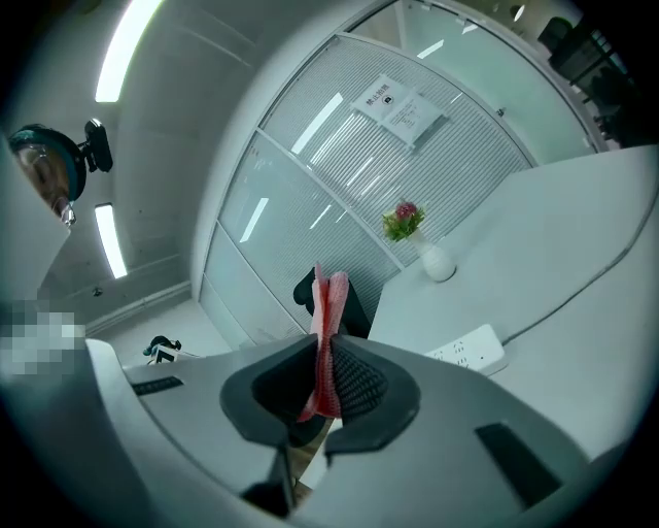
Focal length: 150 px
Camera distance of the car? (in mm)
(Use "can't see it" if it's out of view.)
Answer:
can't see it
How much distance separates the camera from the cloth? (in mm)
(Use "can't see it" if it's out of view.)
Answer:
99
